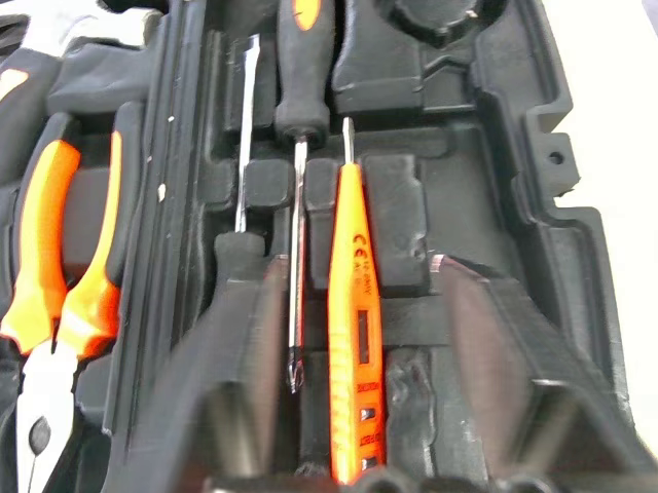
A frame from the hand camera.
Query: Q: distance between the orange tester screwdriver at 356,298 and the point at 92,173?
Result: 5.0 inches
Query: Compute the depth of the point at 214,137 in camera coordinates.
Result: 6.5 inches
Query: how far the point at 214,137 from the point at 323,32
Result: 2.5 inches
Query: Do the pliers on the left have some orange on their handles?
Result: Yes, their handles are orange and black.
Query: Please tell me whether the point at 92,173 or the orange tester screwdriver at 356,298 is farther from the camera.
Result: the point at 92,173
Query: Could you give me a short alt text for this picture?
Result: A gripper reaches over an open toolbox holding pliers, screwdrivers and an orange voltage tester.
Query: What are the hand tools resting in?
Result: A black molded case
